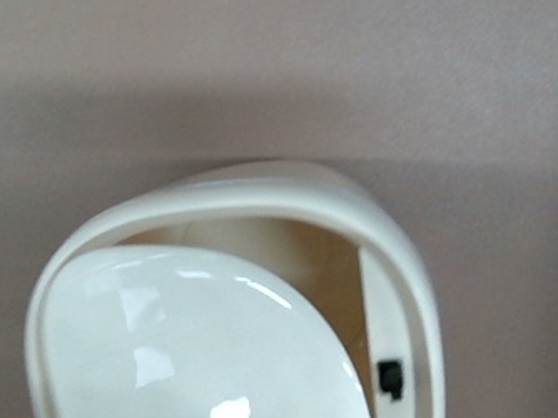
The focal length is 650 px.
pixel of the glossy lid - (196, 380)
the point at (515, 375)/the point at (82, 350) closer to camera - The point at (82, 350).
depth to the point at (216, 375) - 0.193 m.
